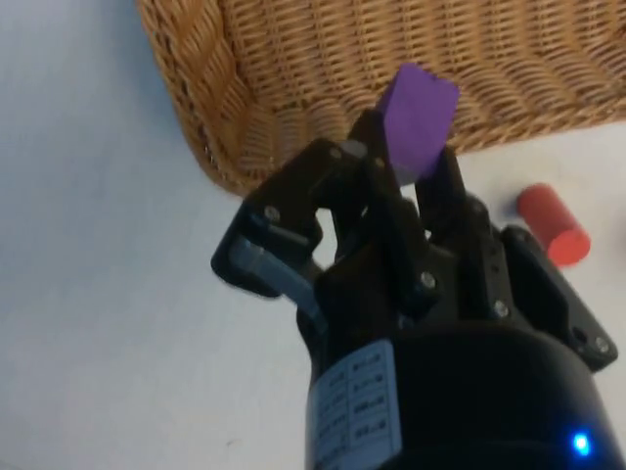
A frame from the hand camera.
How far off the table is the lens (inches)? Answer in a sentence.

The lens's height over the table is 14.3 inches.

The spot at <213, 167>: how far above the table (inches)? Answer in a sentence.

The spot at <213, 167> is 2.3 inches above the table.

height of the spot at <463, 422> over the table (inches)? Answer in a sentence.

The spot at <463, 422> is 11.7 inches above the table.

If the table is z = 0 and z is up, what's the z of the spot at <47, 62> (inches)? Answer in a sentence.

Measured up from the table, the spot at <47, 62> is at 0.0 inches.

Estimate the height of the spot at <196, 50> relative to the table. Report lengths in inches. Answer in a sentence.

Relative to the table, the height of the spot at <196, 50> is 1.8 inches.

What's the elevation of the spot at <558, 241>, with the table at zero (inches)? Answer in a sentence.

Relative to the table, the height of the spot at <558, 241> is 1.9 inches.

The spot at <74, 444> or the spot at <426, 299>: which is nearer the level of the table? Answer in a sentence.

The one that's lower is the spot at <74, 444>.

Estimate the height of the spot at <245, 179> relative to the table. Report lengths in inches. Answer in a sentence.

The spot at <245, 179> is 2.3 inches above the table.

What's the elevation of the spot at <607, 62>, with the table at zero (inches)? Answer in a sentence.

Relative to the table, the height of the spot at <607, 62> is 0.7 inches.

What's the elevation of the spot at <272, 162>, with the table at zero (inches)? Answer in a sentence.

The spot at <272, 162> is 1.9 inches above the table.

